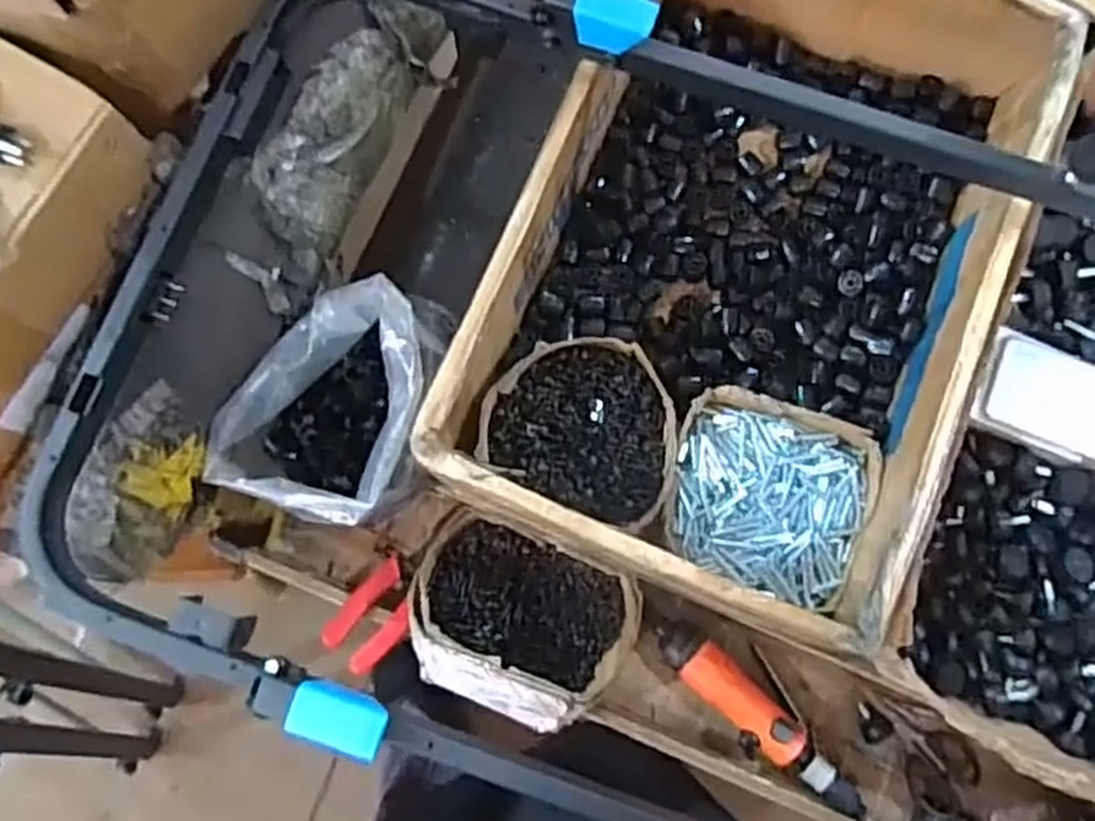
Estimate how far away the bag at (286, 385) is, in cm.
67.8
